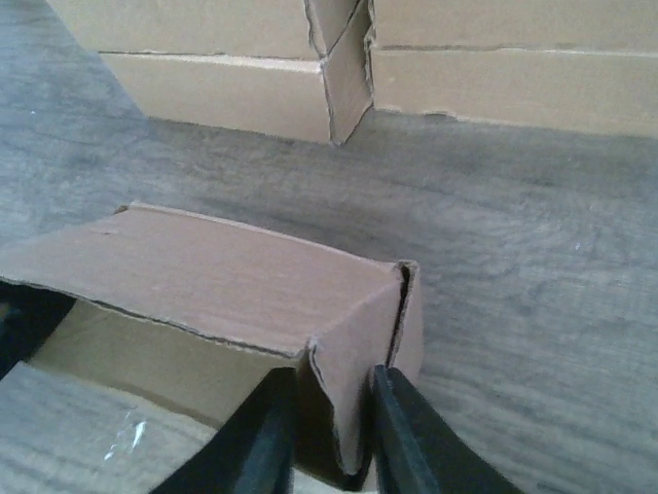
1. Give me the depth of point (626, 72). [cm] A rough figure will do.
Around 21 centimetres.
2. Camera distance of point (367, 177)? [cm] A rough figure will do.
Close to 26 centimetres.
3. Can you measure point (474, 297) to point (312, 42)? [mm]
163 millimetres or so.
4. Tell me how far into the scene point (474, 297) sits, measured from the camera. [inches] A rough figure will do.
It's 8 inches away.
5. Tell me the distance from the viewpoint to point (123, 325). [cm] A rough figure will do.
It's 12 centimetres away.
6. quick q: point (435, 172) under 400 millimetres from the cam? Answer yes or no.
yes
